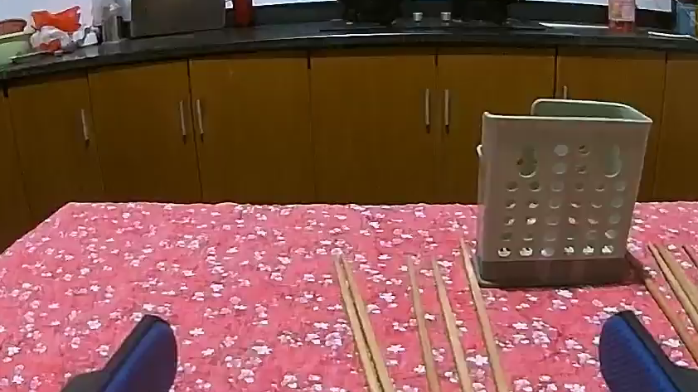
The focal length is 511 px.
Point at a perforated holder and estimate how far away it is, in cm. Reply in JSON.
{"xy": [558, 201], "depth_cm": 38.6}
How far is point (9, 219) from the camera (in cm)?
147.2
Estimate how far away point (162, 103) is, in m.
1.498
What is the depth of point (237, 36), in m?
1.595
